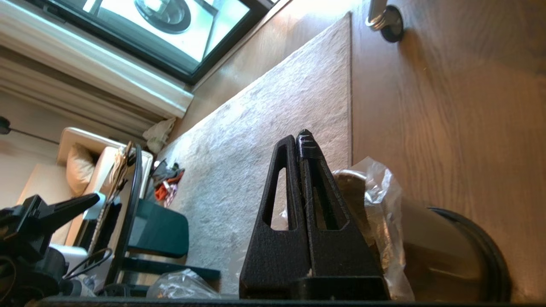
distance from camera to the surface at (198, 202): 58 inches
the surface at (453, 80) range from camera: 24 inches
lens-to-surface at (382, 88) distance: 30 inches
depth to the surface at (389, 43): 32 inches
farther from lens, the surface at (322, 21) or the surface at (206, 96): the surface at (206, 96)
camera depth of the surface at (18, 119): 85 inches
